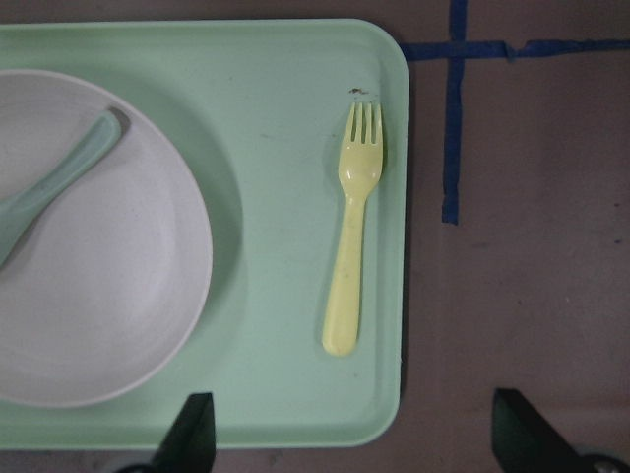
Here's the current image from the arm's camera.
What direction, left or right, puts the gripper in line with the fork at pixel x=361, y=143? The fork at pixel x=361, y=143? right.
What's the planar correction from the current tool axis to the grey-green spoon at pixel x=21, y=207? Roughly 204 millimeters to the left and 63 millimeters up.
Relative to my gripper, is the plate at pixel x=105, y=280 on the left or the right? Easy: left.
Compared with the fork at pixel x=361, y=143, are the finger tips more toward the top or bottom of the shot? The finger tips are nearer the bottom of the shot than the fork at pixel x=361, y=143.
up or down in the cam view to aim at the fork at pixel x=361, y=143 Go up.
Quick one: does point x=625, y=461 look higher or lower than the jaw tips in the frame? Point x=625, y=461 is lower in the frame.
